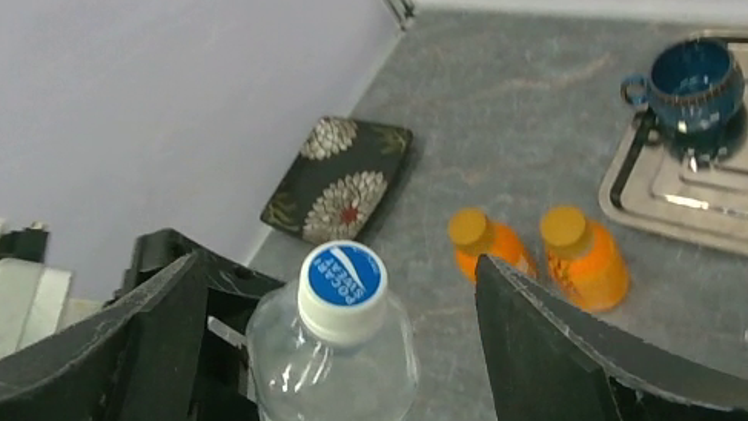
If someone behind the camera can't find the cap at (343, 275), should I say check to the right or left of the labelled bottle at (585, 263)?
Answer: left
If I widen the canvas only on the side opposite where the labelled bottle at (585, 263) lies relative to the gripper, do I extend the left or right edge?
Answer: left
If the arm drove the camera straight at either of the labelled bottle at (585, 263) or the cap at (343, 275) at the same speed, which would leave more time to stop before impact?
Answer: the labelled bottle
With two side-by-side cameras at this spot, which would have the smaller pixel offset between views: the cap at (343, 275) or the labelled bottle at (585, 263)?
Answer: the labelled bottle
